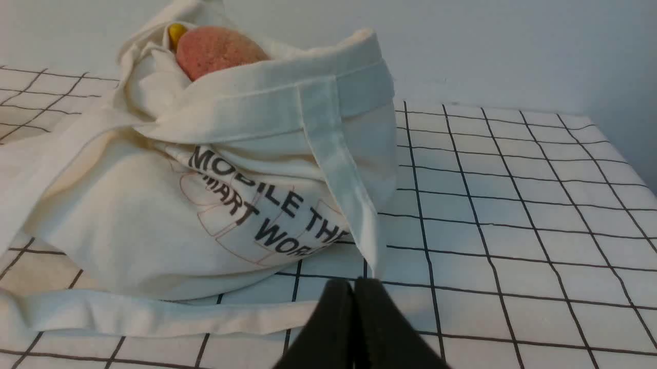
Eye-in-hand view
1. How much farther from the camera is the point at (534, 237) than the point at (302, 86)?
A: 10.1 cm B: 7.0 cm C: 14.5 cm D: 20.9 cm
C
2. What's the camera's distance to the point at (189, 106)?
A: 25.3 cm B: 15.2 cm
A
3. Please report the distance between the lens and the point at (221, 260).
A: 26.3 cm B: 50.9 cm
A
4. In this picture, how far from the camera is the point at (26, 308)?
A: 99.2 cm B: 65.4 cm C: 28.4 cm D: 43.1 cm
C
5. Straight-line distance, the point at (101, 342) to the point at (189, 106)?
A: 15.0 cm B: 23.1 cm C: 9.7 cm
A
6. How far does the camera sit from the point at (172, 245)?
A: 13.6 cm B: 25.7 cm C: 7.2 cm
B
